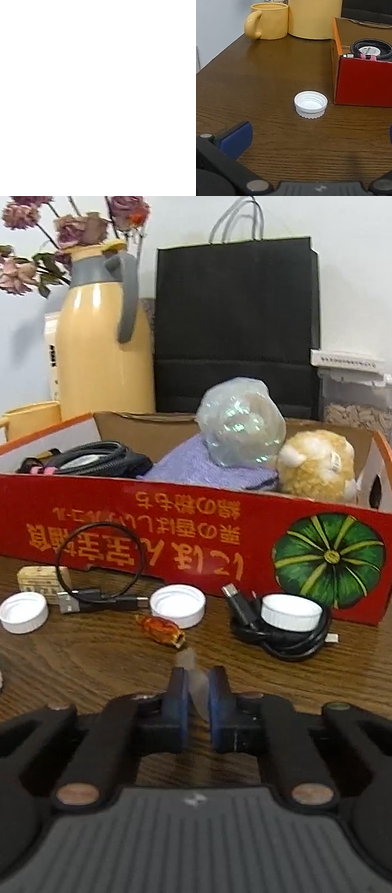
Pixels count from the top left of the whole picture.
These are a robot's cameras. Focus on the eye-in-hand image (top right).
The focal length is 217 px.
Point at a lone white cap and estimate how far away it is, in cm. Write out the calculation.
Pixel: (310, 104)
Opposite edges: (293, 102), (326, 107)
Apparent size = √((326 − 293)² + (107 − 102)²) = 33 px
True size ≈ 4.1 cm
Distance = focal length × true size / apparent size = 217 × 4.1 / 33 = 27.0 cm
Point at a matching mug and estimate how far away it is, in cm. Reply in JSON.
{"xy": [267, 21], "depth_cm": 48.8}
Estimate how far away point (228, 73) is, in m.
0.345
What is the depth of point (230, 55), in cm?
41.5
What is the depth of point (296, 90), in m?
0.318
